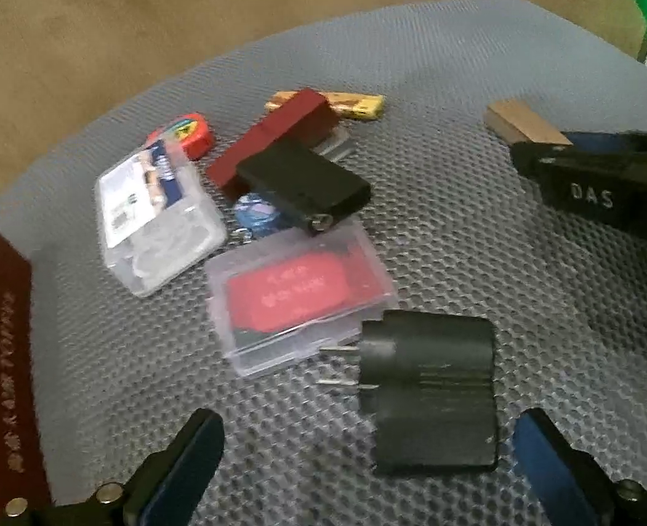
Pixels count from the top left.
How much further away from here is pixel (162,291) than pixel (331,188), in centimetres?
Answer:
2.6 centimetres
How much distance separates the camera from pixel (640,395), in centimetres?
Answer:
11.4 centimetres
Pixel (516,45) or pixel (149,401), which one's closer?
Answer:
pixel (149,401)
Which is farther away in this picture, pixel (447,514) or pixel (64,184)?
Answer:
pixel (64,184)
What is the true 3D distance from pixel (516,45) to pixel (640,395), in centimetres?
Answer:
31.3 centimetres
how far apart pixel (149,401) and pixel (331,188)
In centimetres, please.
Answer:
12.5 centimetres
